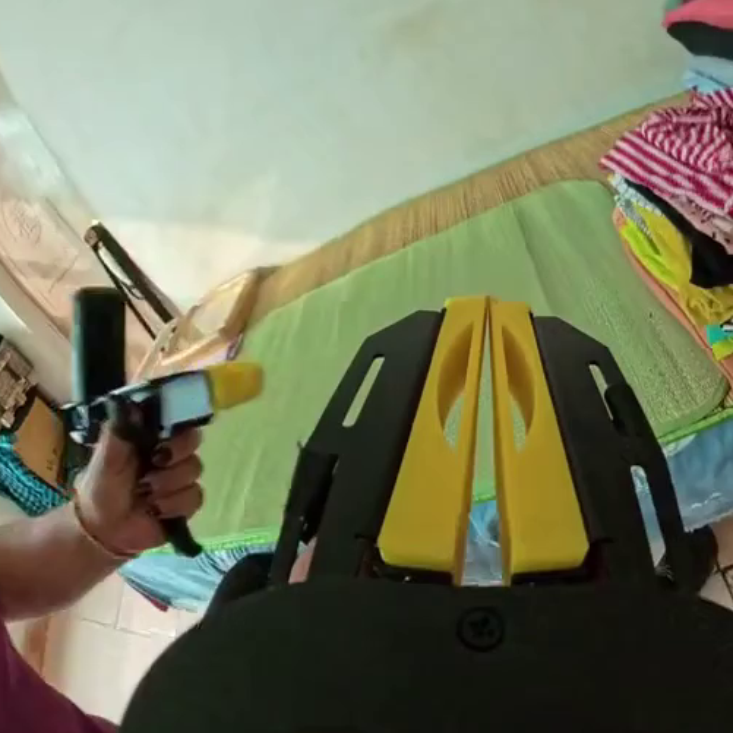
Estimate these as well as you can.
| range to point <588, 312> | 78 centimeters. |
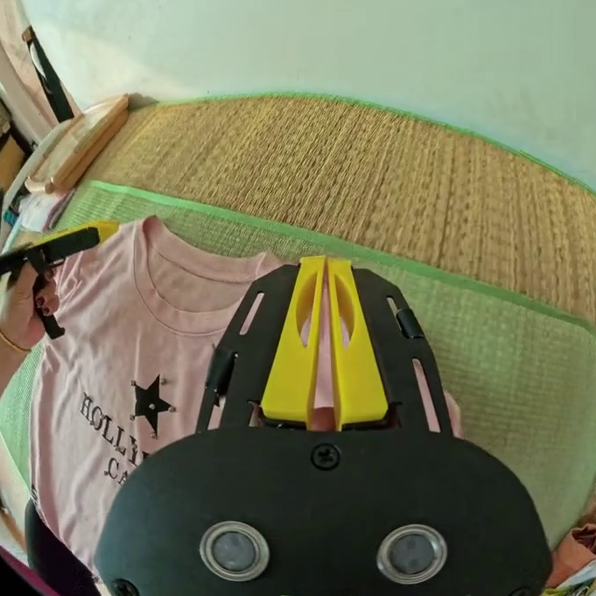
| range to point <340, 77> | 33 centimeters. |
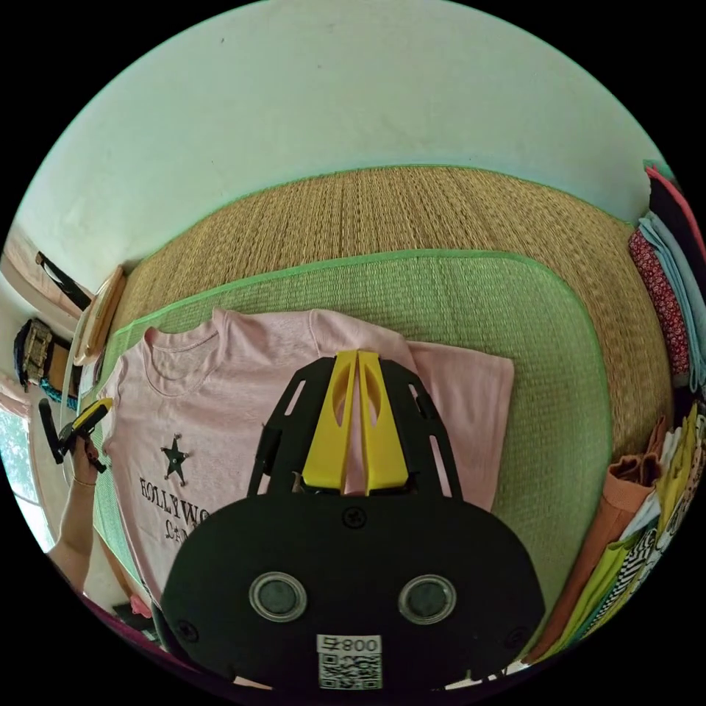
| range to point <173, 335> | 29 centimeters. |
